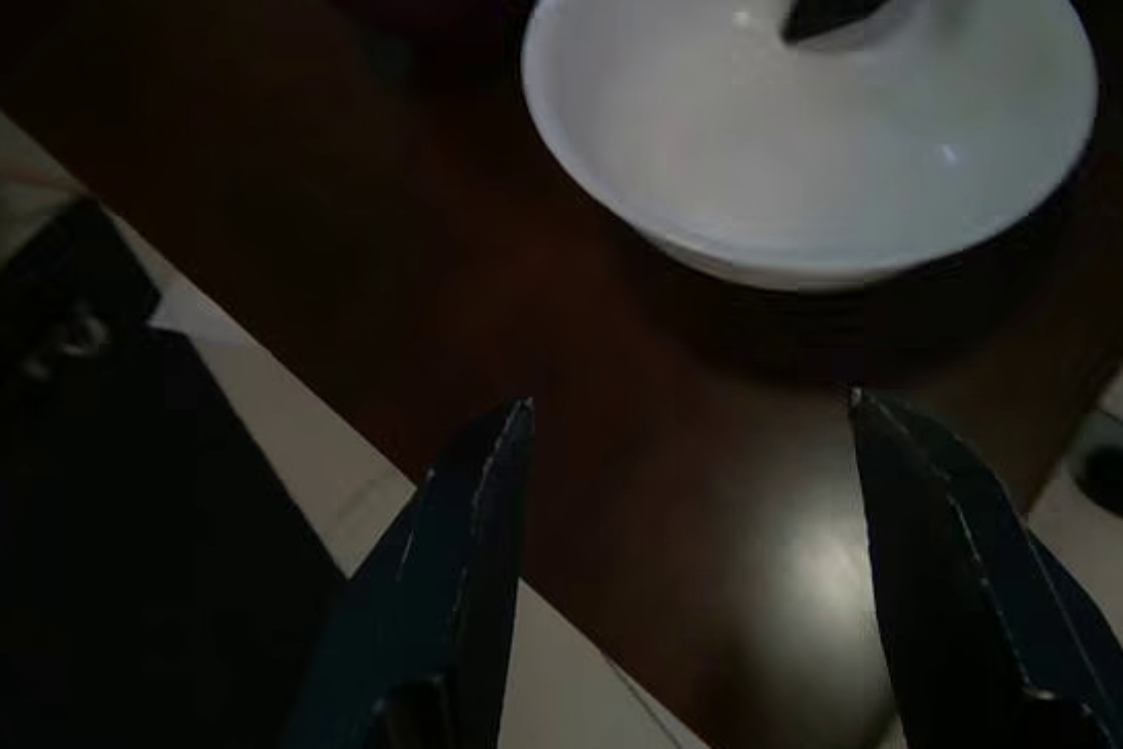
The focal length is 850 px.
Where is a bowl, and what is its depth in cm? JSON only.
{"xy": [844, 159], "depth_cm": 26.7}
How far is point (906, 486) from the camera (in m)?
0.09
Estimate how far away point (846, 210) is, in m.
0.26
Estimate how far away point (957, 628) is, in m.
0.08
